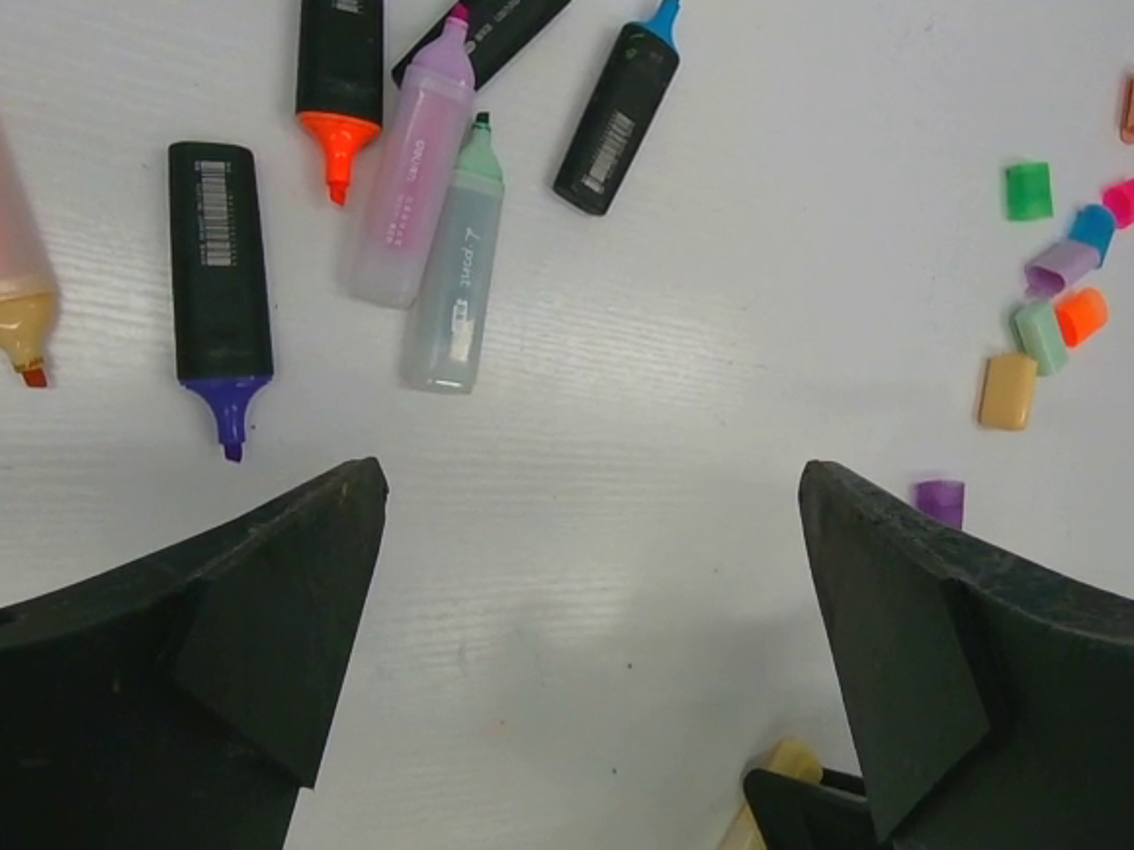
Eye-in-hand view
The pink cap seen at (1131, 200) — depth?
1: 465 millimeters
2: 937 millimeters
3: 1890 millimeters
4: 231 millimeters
1: 465 millimeters
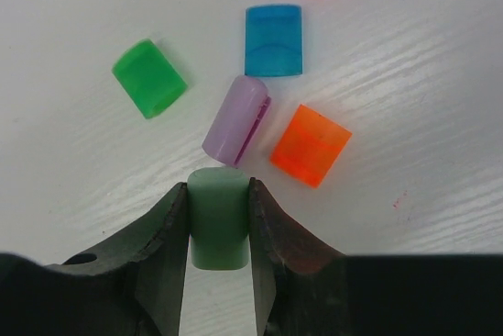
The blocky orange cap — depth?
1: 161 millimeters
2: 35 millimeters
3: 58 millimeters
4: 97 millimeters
1: 161 millimeters
